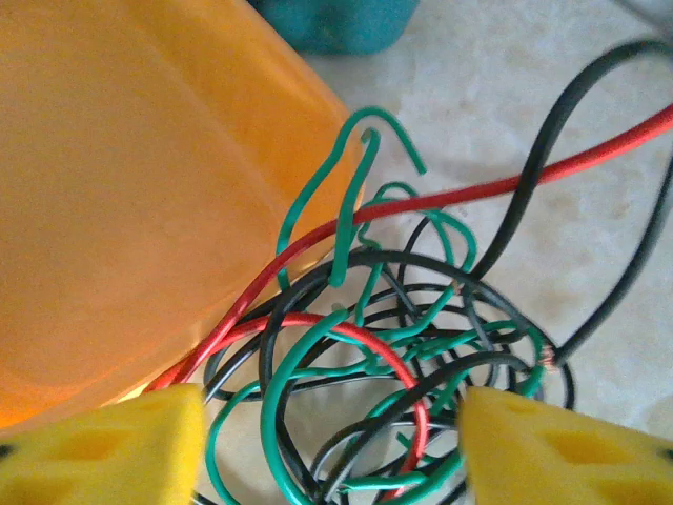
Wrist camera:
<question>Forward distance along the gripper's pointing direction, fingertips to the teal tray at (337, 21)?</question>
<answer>Approx. 0.191 metres</answer>
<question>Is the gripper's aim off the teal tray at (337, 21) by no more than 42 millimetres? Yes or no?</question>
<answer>No</answer>
